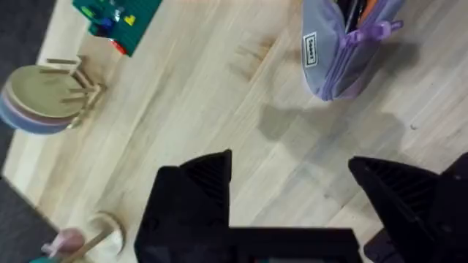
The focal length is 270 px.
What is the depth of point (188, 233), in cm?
11.3
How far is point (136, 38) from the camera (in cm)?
46.9
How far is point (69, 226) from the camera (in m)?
0.63
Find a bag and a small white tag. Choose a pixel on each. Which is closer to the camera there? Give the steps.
Bag: at (338, 52), depth: about 28.8 cm
Small white tag: at (311, 59), depth: about 33.2 cm
Depths: 28.8 < 33.2
Closer to the camera: bag
